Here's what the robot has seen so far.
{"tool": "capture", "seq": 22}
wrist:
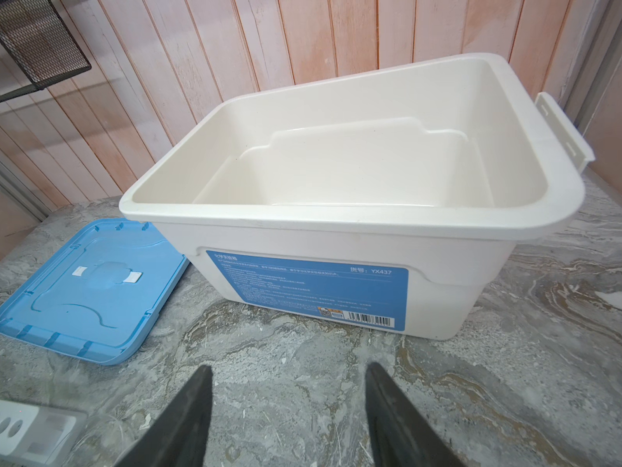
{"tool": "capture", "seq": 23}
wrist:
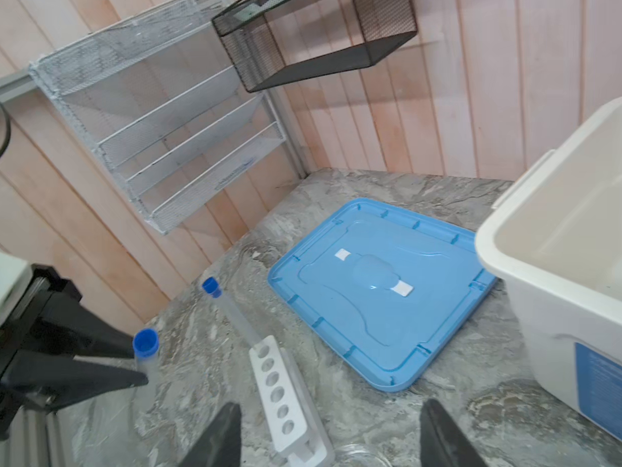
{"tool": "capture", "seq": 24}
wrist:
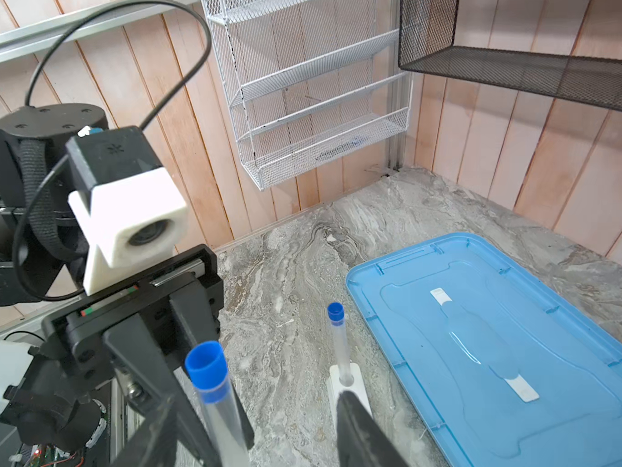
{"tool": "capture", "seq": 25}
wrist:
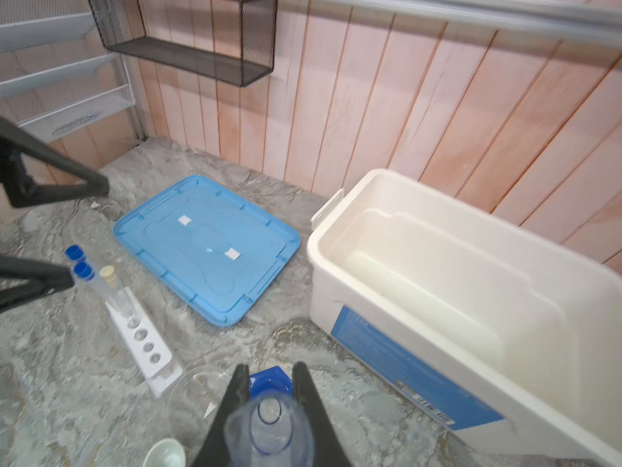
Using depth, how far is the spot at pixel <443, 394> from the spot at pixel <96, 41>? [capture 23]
652 mm
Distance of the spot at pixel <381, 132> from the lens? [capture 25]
536 mm
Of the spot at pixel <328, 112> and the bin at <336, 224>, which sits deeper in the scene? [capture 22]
the spot at pixel <328, 112>
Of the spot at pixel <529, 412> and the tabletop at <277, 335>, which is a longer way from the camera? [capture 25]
the tabletop at <277, 335>
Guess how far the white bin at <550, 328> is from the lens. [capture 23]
232 mm
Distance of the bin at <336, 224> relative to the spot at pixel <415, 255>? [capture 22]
56 mm
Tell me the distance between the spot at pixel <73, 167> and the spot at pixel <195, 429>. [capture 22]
782 mm
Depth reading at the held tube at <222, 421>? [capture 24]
117 mm
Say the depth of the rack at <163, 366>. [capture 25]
312 mm
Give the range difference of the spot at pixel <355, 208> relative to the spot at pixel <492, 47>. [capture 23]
217 mm
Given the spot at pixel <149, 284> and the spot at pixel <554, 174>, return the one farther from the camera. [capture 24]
the spot at pixel <554, 174>
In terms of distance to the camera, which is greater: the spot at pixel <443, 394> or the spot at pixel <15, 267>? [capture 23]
the spot at pixel <443, 394>
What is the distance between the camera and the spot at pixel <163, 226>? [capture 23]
638 mm
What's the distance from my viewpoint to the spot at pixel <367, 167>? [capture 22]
370 mm
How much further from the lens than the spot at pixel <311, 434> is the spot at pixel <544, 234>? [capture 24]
209 mm
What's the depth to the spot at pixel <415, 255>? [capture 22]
171 mm
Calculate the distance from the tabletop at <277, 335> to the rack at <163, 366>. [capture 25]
171 mm
